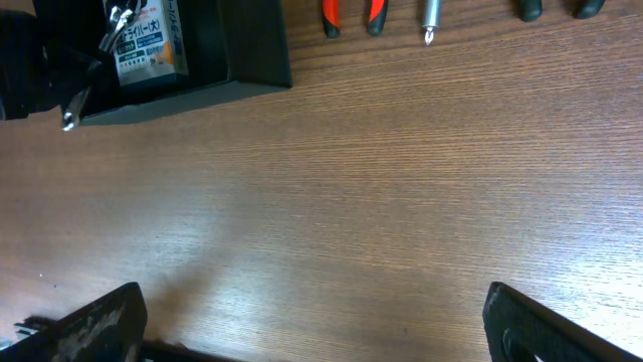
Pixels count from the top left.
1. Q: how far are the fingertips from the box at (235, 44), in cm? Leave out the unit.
18.7
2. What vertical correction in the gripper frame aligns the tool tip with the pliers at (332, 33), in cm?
up: 7.0
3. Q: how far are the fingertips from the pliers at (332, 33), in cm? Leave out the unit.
22.6
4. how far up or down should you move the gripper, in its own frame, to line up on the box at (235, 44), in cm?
up: 6.3
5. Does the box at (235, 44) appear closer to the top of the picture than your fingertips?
yes
